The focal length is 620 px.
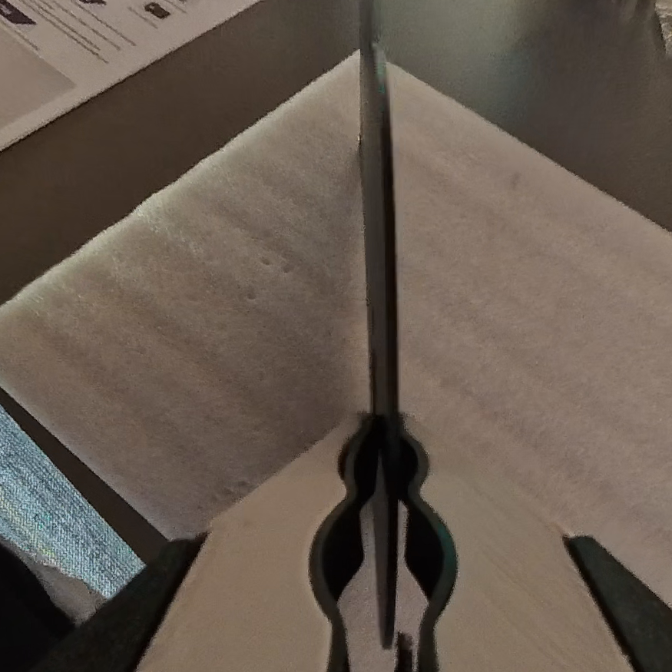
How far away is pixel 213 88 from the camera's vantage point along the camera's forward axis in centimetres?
39.9

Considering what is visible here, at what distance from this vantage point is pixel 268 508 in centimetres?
9.9

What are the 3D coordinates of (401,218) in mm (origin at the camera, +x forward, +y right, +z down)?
(338, 36, -56)

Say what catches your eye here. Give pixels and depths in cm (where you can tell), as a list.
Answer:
- white foam sheet (571,304): 30.4 cm
- thin black plate (375,129)

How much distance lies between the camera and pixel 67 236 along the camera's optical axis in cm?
33.6

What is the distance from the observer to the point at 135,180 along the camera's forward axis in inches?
14.06

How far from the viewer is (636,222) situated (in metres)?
0.34

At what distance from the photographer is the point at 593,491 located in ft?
0.81

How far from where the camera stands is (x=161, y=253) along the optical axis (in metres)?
0.33

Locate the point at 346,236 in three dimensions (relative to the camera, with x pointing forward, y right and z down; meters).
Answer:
(0.330, 0.008, -0.045)

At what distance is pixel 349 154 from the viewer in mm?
364

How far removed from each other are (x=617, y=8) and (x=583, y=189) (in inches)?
6.65
